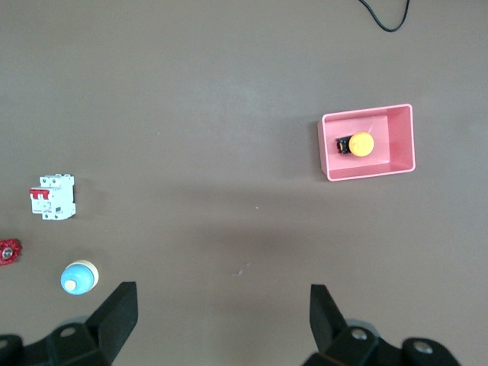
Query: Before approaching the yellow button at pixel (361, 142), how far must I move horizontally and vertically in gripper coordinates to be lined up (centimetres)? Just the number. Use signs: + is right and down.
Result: [19.5, -8.9]
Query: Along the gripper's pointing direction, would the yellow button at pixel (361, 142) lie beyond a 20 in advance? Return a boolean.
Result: False
